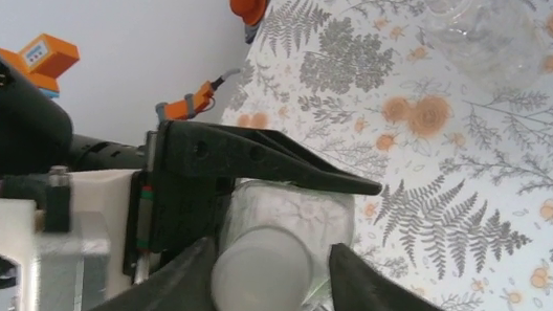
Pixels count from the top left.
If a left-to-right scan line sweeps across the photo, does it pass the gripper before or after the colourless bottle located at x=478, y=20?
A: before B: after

A

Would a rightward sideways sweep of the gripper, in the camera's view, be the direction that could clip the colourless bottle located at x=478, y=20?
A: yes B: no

A

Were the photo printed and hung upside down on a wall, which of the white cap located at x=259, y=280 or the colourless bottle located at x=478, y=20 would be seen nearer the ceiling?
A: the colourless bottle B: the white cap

B

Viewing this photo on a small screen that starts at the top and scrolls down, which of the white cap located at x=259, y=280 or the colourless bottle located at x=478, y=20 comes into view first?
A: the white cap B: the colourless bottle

B

